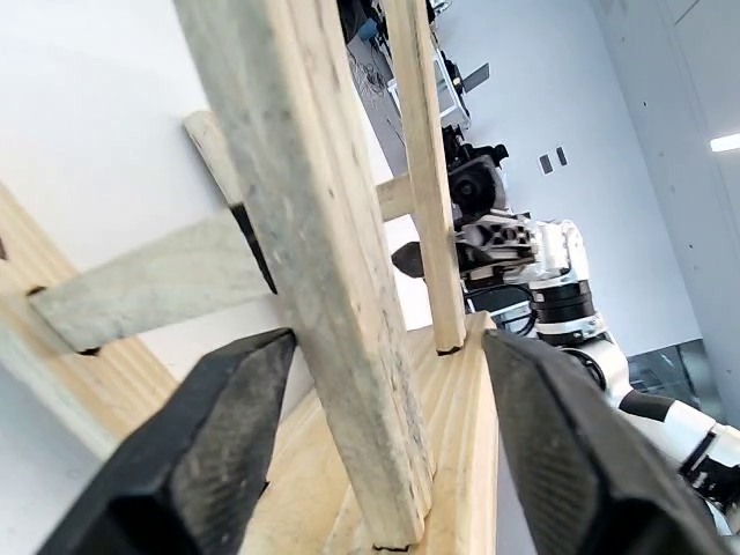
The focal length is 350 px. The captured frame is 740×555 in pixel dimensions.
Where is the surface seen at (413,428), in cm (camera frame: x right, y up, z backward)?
(1.0, -4.0, -11.1)

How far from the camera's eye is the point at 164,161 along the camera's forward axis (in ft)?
0.786

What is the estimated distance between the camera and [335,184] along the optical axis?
0.076m

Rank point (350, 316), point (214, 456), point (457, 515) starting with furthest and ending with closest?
1. point (457, 515)
2. point (350, 316)
3. point (214, 456)

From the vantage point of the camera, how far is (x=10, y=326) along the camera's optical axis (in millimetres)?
121

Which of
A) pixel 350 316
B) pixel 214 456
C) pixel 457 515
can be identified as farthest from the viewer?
pixel 457 515

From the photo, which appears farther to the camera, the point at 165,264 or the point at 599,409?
the point at 165,264

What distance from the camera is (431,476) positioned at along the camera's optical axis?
0.408 feet

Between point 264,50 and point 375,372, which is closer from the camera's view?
point 264,50

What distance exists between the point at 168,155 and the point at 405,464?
258mm

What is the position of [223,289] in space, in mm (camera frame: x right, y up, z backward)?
(-46, 4, -104)

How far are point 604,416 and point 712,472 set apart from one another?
0.397m

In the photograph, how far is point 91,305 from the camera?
0.116 metres

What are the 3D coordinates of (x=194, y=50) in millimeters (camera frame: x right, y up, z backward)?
(-36, 48, -67)

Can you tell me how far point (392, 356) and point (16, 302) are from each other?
13.6cm

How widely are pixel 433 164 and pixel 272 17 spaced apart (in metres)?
0.158

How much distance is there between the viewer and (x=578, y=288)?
1.197ft

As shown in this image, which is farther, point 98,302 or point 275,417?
point 98,302

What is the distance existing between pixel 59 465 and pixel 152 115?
223 millimetres

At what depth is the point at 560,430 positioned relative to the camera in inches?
2.38

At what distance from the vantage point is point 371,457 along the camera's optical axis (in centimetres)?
9.7

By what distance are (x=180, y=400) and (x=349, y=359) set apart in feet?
0.119

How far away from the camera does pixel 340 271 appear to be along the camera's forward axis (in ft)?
0.254
